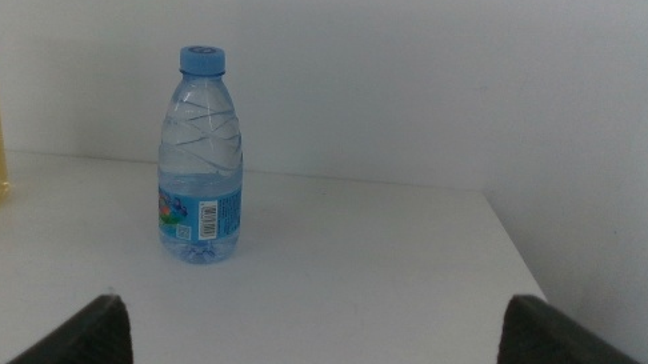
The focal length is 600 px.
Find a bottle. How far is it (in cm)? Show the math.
Position in the image: (199, 171)
Endpoints: (200, 47), (200, 263)
Size in the image = 263 - 47 = 216 px
Physical size: about 16.8 cm
Depth = focal length * physical size / size in the image = 600 * 16.8 / 216 = 46.7 cm
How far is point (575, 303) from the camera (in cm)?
72.3
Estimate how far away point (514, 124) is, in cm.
63.0
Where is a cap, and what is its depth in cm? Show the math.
Position in the image: (202, 59)
Endpoints: (180, 60), (224, 60)
Size in the image = 224 - 180 = 44 px
Physical size: about 3.1 cm
Depth = focal length * physical size / size in the image = 600 * 3.1 / 44 = 42.3 cm
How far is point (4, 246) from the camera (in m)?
0.473
